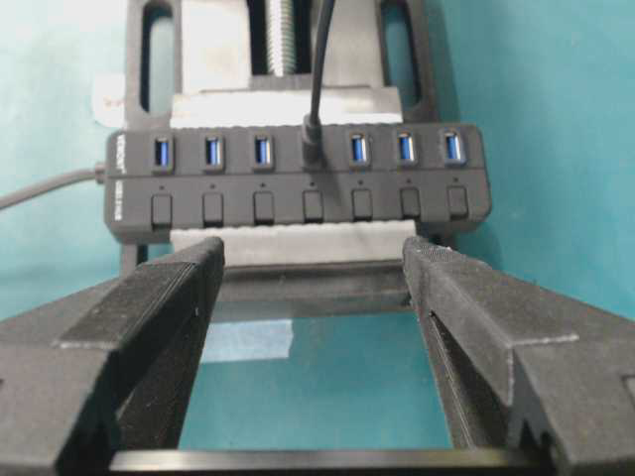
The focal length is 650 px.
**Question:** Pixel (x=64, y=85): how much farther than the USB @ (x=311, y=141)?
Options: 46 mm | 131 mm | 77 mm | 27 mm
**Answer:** 77 mm

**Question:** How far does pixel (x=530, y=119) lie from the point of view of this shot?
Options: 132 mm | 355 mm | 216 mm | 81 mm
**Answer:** 355 mm

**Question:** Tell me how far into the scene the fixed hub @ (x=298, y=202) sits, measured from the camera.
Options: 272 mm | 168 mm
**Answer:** 272 mm

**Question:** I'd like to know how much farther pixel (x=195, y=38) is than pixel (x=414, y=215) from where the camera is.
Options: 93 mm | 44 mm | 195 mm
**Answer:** 44 mm

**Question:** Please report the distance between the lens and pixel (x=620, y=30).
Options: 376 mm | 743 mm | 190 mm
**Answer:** 376 mm

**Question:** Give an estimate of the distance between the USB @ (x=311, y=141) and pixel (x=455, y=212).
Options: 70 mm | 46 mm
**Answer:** 70 mm

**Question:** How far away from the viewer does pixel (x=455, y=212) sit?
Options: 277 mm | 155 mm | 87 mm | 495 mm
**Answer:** 277 mm

